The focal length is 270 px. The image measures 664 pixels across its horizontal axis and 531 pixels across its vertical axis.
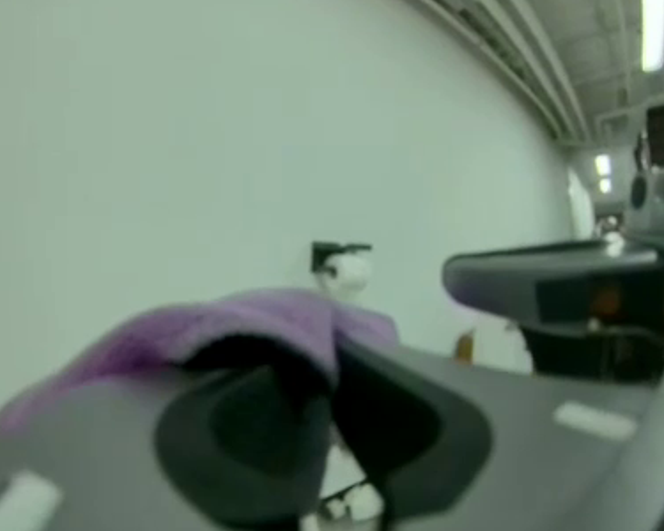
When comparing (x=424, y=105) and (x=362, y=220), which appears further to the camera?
(x=424, y=105)

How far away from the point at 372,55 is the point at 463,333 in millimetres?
1352

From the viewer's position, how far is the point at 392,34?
2.899 feet

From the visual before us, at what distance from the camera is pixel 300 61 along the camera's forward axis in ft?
2.180

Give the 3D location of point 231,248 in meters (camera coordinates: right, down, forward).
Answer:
(-0.249, -0.036, 0.636)

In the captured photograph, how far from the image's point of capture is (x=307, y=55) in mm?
676

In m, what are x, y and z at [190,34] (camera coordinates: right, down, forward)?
(-0.371, -0.591, 0.472)

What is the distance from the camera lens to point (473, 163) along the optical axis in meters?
1.289

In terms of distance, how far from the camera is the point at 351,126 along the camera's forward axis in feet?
2.633

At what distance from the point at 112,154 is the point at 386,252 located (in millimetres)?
865

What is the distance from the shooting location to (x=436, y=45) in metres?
1.076

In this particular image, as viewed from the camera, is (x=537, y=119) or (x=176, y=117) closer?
(x=176, y=117)

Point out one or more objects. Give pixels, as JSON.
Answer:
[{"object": "cloth", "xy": [206, 337]}]

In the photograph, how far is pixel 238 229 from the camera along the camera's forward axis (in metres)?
0.639

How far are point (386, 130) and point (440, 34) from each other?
900 mm

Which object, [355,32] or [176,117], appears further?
[355,32]

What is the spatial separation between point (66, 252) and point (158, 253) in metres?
0.207

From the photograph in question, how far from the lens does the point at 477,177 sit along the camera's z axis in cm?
131.2
